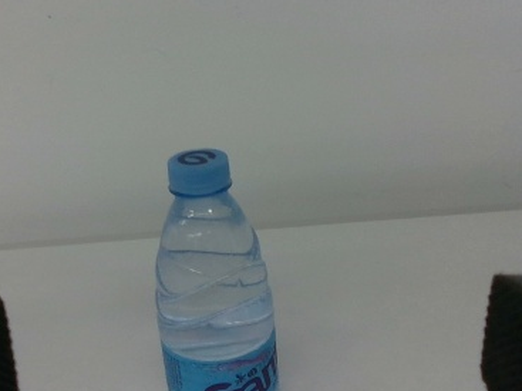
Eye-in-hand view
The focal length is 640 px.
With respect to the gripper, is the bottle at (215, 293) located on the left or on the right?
left
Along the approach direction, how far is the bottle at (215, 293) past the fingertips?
7.1 inches
